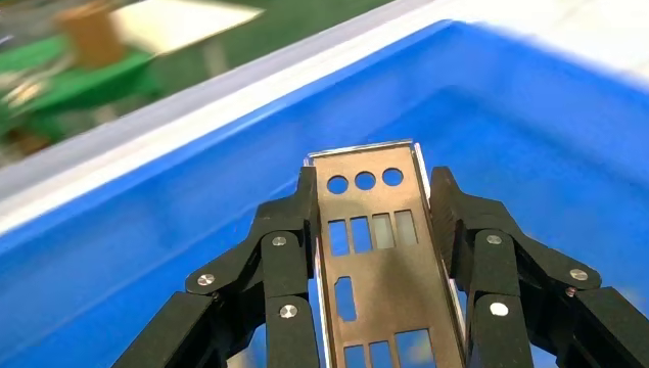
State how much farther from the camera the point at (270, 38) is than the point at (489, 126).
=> 225.0 cm.
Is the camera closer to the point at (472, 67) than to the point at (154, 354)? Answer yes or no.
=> No.
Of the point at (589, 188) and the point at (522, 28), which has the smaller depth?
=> The point at (589, 188).
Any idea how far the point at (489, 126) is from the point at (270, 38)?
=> 244.3 cm.
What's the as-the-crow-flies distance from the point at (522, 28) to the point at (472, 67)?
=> 23.4 cm.
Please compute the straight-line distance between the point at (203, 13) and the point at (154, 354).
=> 166.0 cm.
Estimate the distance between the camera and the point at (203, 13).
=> 157.1 cm.
